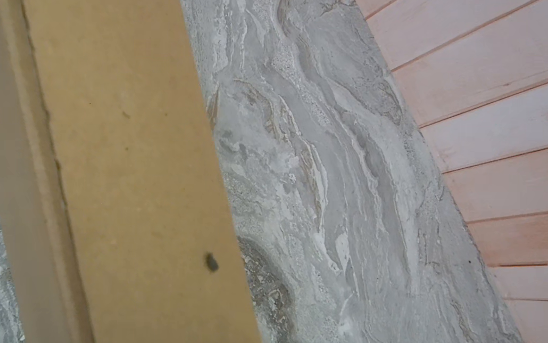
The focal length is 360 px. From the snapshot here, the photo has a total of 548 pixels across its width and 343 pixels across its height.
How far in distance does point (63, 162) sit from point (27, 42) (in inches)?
1.07

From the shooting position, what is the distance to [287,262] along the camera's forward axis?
33.9 centimetres

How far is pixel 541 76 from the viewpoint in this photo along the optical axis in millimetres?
469

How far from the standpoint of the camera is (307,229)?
366 millimetres

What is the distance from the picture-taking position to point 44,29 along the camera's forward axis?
7.3cm

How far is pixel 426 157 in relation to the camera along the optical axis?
0.534 metres

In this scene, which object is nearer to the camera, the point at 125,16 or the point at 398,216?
the point at 125,16

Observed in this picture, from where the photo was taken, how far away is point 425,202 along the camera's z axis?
0.510 metres

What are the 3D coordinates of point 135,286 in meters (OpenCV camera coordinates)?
(-0.031, 0.024, 0.075)

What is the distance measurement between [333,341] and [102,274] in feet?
1.076

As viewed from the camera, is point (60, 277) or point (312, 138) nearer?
point (60, 277)

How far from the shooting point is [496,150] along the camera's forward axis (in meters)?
0.519

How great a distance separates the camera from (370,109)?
0.474 meters

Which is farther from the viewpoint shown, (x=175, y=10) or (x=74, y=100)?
(x=175, y=10)

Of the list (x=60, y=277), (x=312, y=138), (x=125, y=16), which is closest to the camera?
(x=60, y=277)

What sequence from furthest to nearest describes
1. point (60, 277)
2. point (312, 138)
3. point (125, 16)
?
point (312, 138) > point (125, 16) > point (60, 277)

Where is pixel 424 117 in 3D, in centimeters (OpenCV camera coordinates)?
(17.6, -6.1, 53.7)

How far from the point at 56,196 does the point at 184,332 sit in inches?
1.68

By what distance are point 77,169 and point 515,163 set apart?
1.763 feet

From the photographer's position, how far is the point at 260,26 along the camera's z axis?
380mm

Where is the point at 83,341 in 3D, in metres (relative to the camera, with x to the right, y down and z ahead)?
(-0.039, 0.034, 0.066)

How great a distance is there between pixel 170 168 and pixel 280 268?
0.258 meters

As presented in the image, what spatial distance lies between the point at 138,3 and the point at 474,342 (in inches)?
21.95
